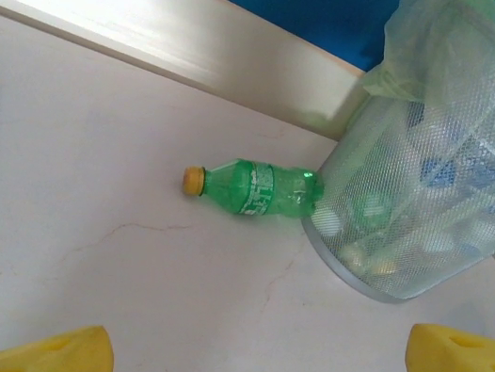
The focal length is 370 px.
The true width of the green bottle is 60 mm.
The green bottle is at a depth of 398 mm.
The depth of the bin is 361 mm.
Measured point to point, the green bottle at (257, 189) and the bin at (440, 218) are 186 mm apart.
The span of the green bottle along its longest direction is 161 mm.
